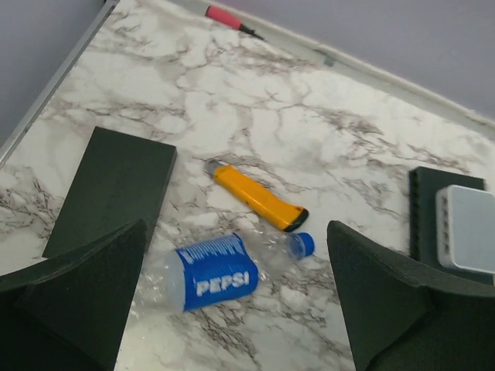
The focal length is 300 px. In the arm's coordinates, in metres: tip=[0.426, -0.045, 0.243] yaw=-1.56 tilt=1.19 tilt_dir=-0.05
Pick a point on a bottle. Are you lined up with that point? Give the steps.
Bottle: at (209, 272)
Going straight down, the gripper lands at: (217, 257)
Gap right in the image ≈ -0.007 m
Gap up in the image ≈ -0.015 m
Image right, in the arm's axes = (cos(yaw), sin(yaw)) = (cos(-1.56), sin(-1.56)) = (0.011, -1.000)
Image up, in the arm's axes = (-sin(yaw), cos(yaw)) = (1.000, 0.011)
Move = gap right * image right + gap up * image up = -0.007 * (0.011, -1.000) + (-0.015) * (1.000, 0.011) = (-0.015, 0.007) m
New position = tip + move = (0.426, -0.045) + (-0.015, 0.007) = (0.411, -0.038) m
Length of the move = sqrt((-0.015)^2 + 0.007^2) = 0.017 m
Lined up (within 0.02 m)? 0.017 < 0.02, so yes
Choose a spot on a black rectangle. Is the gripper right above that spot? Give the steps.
Black rectangle: at (119, 185)
Going straight down, the gripper lands at: (217, 257)
Gap right in the image ≈ -0.112 m
Gap up in the image ≈ 0.083 m
Image right, in the arm's axes = (cos(yaw), sin(yaw)) = (cos(-1.56), sin(-1.56)) = (0.011, -1.000)
Image up, in the arm's axes = (-sin(yaw), cos(yaw)) = (1.000, 0.011)
Move = gap right * image right + gap up * image up = -0.112 * (0.011, -1.000) + 0.083 * (1.000, 0.011) = (0.082, 0.113) m
New position = tip + move = (0.426, -0.045) + (0.082, 0.113) = (0.508, 0.068) m
Length of the move = sqrt(0.082^2 + 0.113^2) = 0.140 m
Lined up (within 0.02 m)? 0.140 >= 0.02, so no
